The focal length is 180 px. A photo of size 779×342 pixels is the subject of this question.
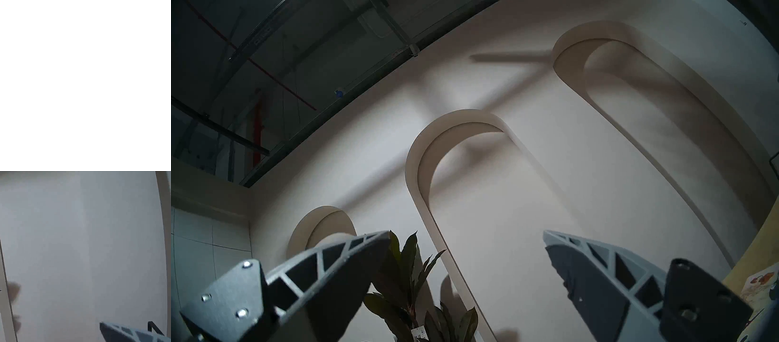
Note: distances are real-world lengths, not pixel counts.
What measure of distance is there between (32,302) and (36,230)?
2.138 feet

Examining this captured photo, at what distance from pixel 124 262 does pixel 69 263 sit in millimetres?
439

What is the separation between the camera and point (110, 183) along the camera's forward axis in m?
1.25

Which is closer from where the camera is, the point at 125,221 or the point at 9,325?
the point at 125,221

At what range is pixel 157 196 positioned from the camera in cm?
123.7

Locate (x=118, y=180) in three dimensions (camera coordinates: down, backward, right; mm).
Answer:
(-510, -1247, 231)

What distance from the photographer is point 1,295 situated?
55.34 inches

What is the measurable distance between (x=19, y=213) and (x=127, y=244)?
0.92 m

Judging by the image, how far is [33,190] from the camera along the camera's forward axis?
4.768 ft

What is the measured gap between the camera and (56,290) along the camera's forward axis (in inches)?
59.18

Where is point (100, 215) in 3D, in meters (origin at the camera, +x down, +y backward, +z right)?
(-0.282, -1.273, 0.108)

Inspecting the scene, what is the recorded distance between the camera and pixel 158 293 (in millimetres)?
1286

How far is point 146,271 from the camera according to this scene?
127.9cm

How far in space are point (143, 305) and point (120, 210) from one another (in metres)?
0.68

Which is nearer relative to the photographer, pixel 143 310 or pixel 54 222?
pixel 143 310

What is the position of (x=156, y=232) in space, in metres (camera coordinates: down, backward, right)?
(-0.160, -1.255, 0.475)

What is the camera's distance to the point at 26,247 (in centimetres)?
149.3

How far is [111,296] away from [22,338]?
3.183ft

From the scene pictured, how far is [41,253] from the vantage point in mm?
1487

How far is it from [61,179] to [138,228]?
711mm
